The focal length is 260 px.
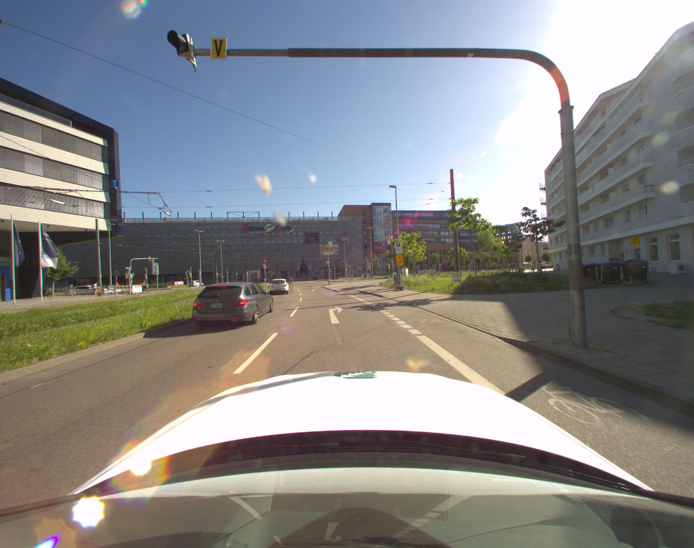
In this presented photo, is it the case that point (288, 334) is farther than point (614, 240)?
No

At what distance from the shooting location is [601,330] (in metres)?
5.37

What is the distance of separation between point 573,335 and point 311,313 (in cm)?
816

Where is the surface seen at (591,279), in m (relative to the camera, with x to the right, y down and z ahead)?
(13.25, 0.39, 14.33)

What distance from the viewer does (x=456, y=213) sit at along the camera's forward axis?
17322mm

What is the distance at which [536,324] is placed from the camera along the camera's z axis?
6.58 meters

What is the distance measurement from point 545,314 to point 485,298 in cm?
451

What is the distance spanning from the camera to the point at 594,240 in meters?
35.2

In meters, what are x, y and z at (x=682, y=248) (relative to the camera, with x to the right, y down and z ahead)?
(26.97, -1.95, 21.15)

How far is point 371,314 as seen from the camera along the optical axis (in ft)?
32.1

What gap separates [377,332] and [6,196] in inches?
1650

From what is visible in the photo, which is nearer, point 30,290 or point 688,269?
point 688,269

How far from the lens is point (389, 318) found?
8.88 meters

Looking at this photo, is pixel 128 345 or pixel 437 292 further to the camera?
pixel 437 292

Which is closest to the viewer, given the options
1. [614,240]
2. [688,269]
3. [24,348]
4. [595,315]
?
[24,348]

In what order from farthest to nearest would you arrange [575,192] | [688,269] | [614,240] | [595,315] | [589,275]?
[614,240]
[688,269]
[589,275]
[595,315]
[575,192]

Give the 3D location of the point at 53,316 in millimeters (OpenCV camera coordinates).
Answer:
(-11144, 1618, 9703)

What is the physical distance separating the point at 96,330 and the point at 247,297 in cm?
358

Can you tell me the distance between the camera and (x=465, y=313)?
8.94 meters

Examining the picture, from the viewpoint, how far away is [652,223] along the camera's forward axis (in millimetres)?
23781

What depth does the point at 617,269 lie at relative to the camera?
1528cm

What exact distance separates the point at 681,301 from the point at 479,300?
5.63m

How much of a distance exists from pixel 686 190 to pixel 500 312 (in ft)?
83.9
